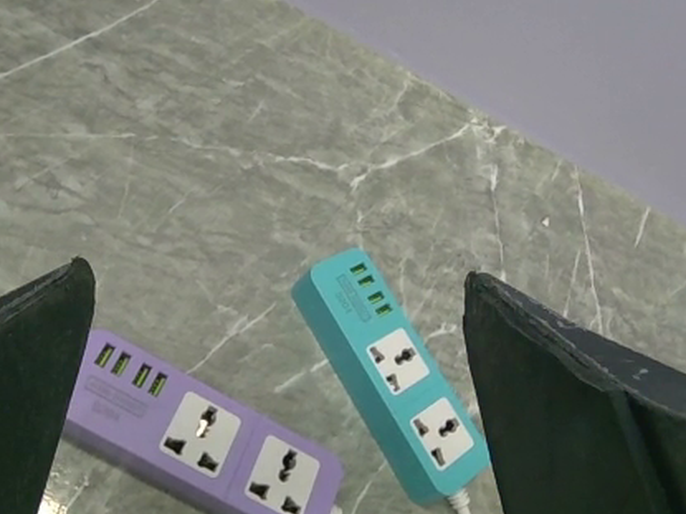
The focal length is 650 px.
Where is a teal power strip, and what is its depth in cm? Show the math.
Pixel: (415, 417)
Endpoints: (323, 261), (458, 489)
Size in the image = sqrt((458 - 323)**2 + (489 - 261)**2) = 265 px
Actual size ~ 15.7 cm
Distance = focal length * actual size / size in the image = 650 * 15.7 / 265 = 38.5 cm
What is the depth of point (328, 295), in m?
0.407
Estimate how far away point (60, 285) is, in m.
0.131
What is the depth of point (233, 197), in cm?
45.3
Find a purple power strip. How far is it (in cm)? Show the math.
Pixel: (133, 404)
Endpoints: (173, 495), (226, 397)
Size in the image = sqrt((226 - 173)**2 + (495 - 397)**2) = 111 px
Actual size ~ 5.5 cm
Distance = focal length * actual size / size in the image = 650 * 5.5 / 111 = 32.2 cm
